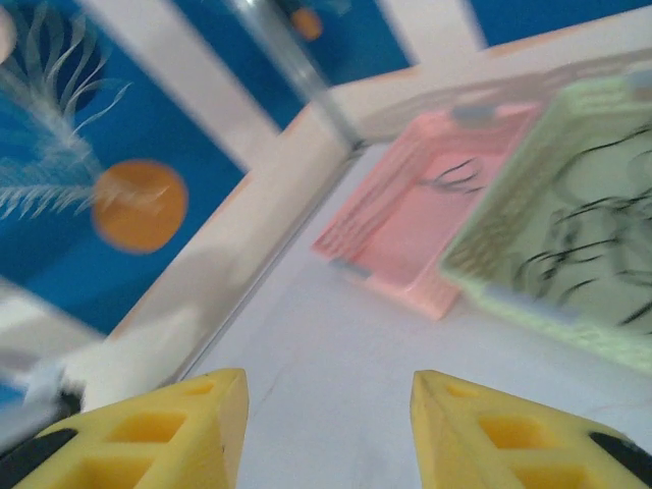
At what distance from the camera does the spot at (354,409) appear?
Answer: Around 46.4 centimeters.
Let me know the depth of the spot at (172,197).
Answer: 74.4 centimeters.
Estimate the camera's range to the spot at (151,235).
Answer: Estimated at 73.3 centimeters.
